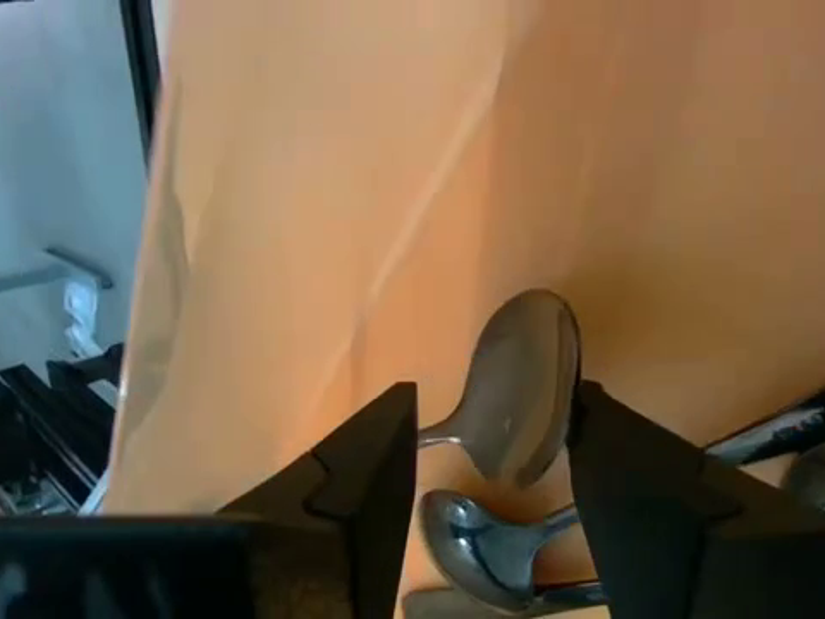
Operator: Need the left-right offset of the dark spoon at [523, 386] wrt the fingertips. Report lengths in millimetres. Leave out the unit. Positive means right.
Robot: +7
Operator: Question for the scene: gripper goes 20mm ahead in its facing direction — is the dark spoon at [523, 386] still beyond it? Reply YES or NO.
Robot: NO.
